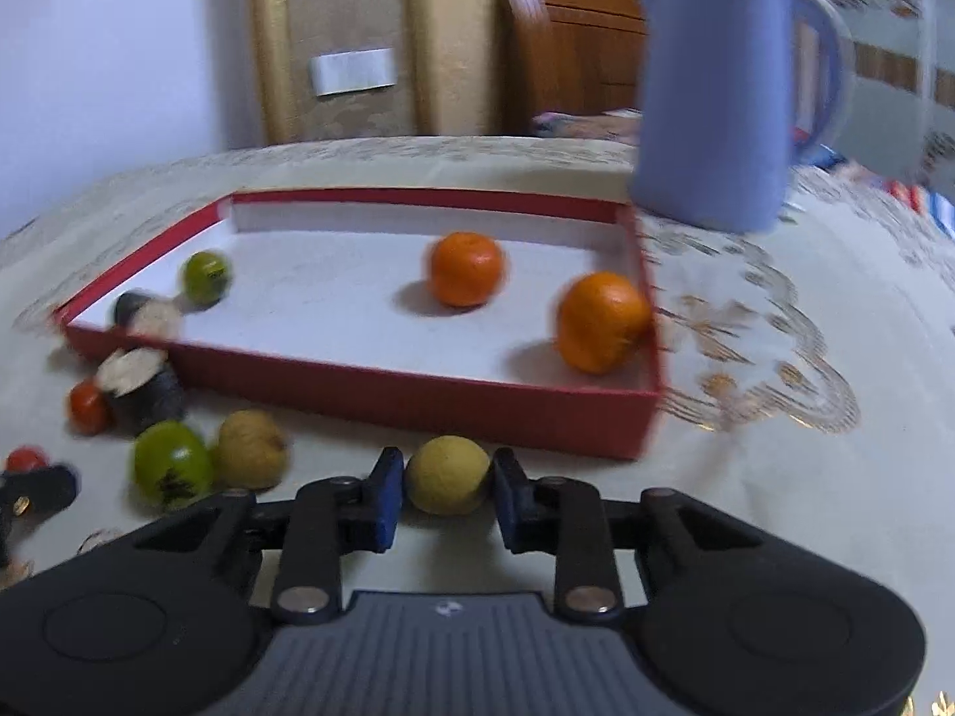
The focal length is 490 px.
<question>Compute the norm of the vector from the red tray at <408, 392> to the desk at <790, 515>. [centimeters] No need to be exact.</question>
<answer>15 centimeters</answer>
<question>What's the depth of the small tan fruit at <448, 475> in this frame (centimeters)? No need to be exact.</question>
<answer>13 centimeters</answer>
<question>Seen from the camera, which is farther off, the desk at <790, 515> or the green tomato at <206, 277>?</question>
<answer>the green tomato</answer>
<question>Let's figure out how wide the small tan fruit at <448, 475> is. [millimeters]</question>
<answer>23 millimeters</answer>
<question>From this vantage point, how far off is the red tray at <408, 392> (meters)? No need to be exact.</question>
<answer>0.17 meters</answer>
